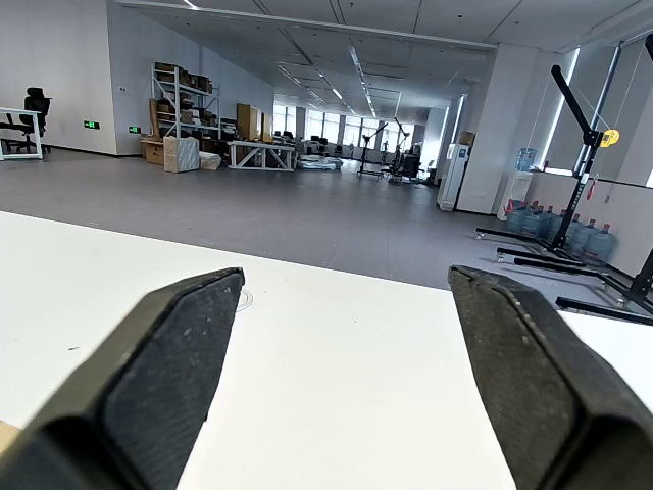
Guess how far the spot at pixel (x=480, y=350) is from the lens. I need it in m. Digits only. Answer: 0.079
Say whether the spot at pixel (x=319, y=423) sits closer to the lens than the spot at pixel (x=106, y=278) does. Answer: yes
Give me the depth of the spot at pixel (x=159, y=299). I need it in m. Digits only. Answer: 0.068
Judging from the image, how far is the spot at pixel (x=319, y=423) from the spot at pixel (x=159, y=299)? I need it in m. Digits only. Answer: 0.177
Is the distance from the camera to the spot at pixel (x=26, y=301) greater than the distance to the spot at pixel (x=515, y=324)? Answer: yes
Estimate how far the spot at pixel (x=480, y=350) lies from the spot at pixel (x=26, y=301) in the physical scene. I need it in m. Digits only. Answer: 0.387
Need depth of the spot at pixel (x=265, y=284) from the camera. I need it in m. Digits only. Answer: 0.383
